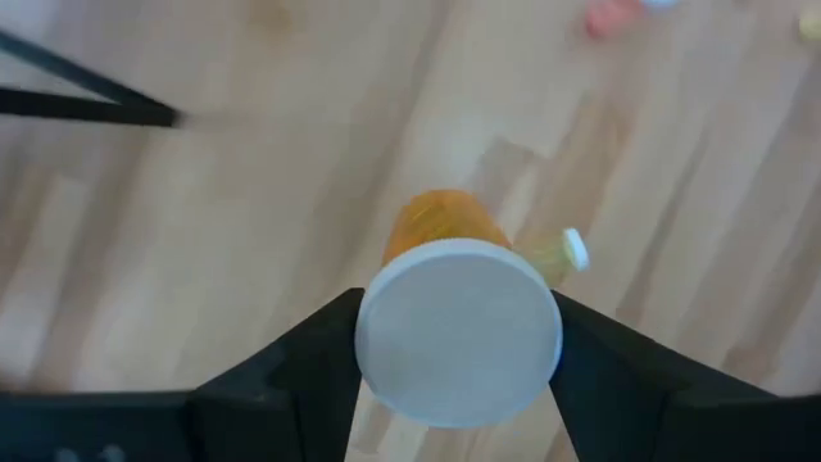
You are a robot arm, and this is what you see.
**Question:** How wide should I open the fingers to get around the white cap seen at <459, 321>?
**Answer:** Around 4.3 cm across.

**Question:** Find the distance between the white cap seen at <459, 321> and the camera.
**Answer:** 8.5 cm or so.

